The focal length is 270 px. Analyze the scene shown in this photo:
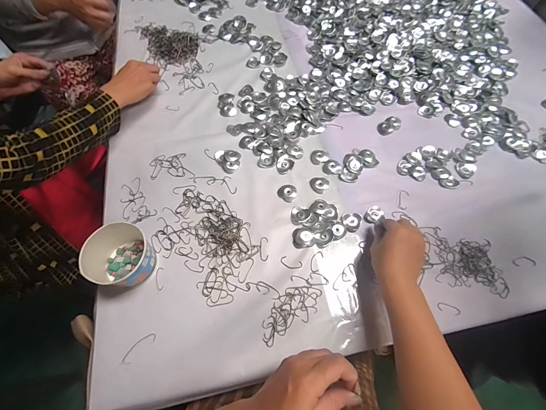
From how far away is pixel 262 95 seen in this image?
0.634m

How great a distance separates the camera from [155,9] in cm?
78.9

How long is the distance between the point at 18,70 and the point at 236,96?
417 mm

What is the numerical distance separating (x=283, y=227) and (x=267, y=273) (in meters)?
0.089

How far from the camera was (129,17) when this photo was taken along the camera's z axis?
768 mm

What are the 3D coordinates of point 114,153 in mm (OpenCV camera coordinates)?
(-335, -107, 558)

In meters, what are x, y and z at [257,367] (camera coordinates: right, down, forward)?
(-0.023, 0.238, 0.391)

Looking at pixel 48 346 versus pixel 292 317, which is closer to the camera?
pixel 292 317

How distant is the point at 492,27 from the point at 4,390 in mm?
1933

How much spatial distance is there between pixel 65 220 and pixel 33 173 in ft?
0.762

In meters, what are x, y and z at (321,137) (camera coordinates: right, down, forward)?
(0.106, -0.147, 0.588)

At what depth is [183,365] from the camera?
1.271 feet

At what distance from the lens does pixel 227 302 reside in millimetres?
435

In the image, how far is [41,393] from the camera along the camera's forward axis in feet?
3.130

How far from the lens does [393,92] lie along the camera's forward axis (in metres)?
0.640

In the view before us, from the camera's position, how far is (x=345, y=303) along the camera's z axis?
43.6cm

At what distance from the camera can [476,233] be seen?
496 millimetres

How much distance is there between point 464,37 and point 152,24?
2.827 feet

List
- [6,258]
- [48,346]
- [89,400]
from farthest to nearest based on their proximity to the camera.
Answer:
[48,346] > [6,258] > [89,400]

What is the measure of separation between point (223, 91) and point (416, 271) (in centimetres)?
55.5

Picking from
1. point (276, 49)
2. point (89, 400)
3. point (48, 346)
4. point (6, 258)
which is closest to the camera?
point (89, 400)

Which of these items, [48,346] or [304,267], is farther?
[48,346]

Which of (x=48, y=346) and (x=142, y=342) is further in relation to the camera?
(x=48, y=346)
